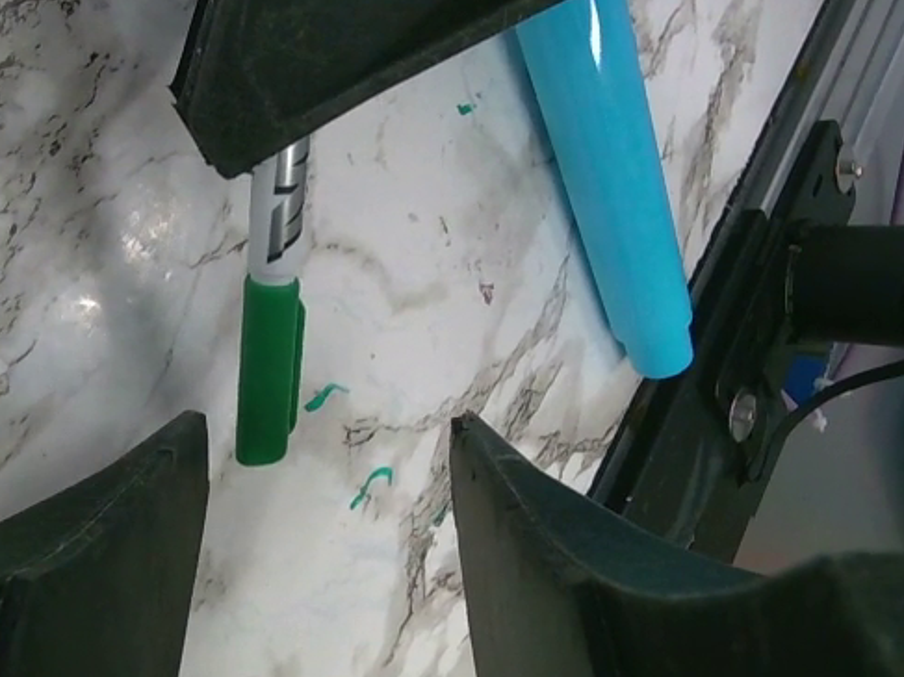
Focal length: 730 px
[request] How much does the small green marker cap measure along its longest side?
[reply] 37 millimetres.
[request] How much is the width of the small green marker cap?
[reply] 12 millimetres.
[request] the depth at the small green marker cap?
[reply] 140 millimetres.
